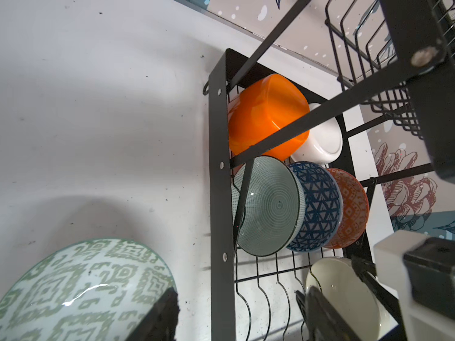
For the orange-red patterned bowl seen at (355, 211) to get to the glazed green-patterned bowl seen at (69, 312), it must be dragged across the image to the left.
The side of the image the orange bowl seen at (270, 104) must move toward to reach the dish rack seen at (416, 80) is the right.
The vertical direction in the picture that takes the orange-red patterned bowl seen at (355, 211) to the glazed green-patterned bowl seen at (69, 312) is down.
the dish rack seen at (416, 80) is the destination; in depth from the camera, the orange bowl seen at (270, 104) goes closer
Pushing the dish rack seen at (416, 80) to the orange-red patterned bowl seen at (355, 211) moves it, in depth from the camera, farther
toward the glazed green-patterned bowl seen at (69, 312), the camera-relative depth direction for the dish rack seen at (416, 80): farther
